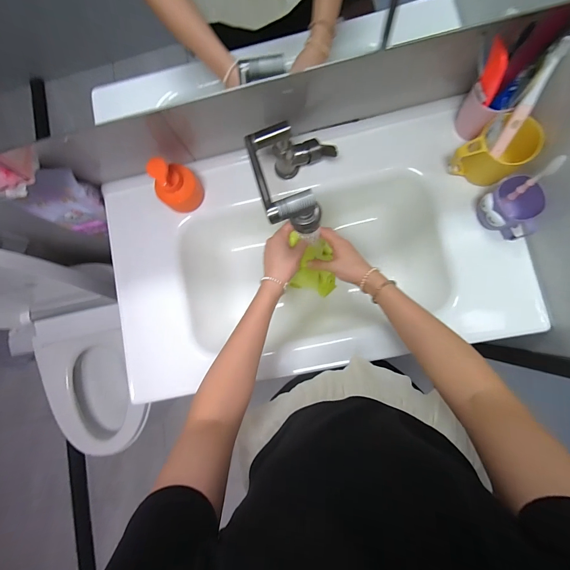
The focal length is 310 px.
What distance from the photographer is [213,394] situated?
399 millimetres

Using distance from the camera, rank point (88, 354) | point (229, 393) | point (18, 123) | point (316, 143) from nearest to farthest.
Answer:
point (229, 393) < point (316, 143) < point (88, 354) < point (18, 123)

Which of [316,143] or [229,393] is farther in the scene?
[316,143]

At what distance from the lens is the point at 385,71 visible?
563mm

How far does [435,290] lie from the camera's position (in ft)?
2.165

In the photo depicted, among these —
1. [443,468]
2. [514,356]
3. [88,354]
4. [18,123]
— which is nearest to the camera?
[443,468]

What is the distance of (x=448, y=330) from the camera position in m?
0.409

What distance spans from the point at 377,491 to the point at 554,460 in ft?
0.611

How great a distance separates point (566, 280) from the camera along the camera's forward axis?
546mm

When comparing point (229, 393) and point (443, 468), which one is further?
point (229, 393)

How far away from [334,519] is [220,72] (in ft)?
2.283

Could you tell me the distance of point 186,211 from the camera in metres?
0.634

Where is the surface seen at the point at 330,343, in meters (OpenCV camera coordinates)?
(0.094, 0.121, 0.640)

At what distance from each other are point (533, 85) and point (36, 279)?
1291 mm

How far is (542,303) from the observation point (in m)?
0.582

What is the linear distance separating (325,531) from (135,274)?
590mm

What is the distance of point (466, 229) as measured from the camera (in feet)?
2.239

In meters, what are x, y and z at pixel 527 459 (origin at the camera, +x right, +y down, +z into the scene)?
(0.206, 0.149, 0.263)

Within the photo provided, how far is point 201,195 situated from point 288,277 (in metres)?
0.297

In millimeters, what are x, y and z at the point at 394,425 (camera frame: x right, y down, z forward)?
(138, 177, 388)

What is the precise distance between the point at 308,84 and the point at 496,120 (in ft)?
1.100

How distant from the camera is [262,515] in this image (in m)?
0.360
